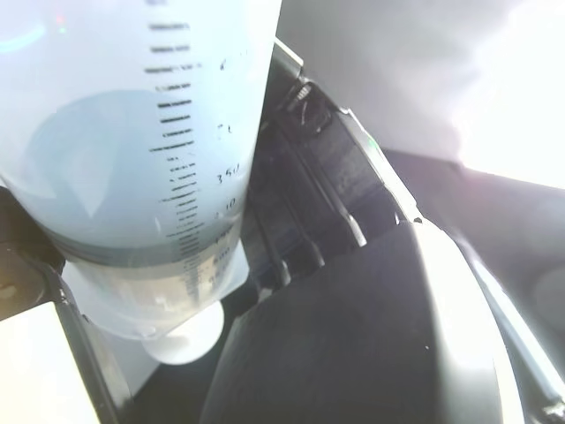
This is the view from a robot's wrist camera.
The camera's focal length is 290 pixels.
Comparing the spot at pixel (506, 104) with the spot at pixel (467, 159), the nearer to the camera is the spot at pixel (506, 104).
